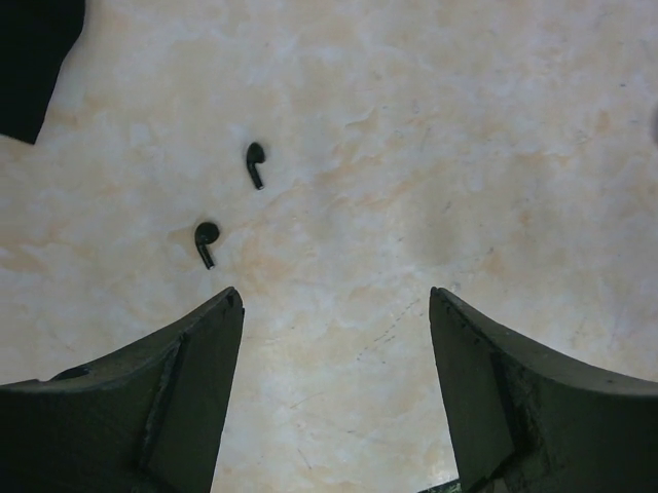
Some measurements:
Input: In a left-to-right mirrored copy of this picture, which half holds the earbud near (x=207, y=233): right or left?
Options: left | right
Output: right
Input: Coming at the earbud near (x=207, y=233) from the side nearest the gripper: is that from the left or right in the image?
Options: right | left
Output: right
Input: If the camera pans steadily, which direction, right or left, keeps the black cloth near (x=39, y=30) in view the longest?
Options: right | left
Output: left
